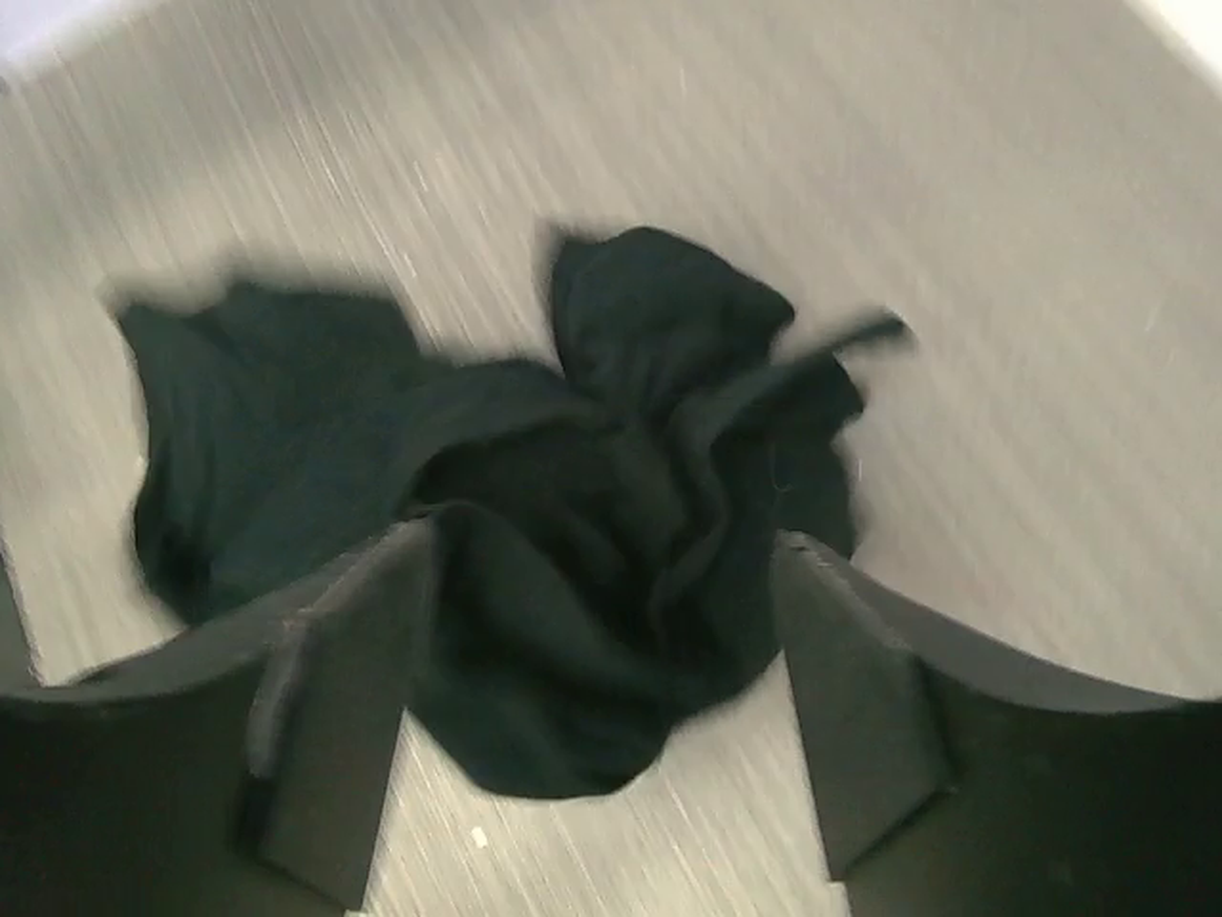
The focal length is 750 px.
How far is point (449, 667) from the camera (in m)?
0.313
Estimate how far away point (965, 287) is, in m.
0.371
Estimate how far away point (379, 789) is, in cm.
12.1
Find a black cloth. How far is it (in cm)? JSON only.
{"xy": [608, 495], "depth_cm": 34.5}
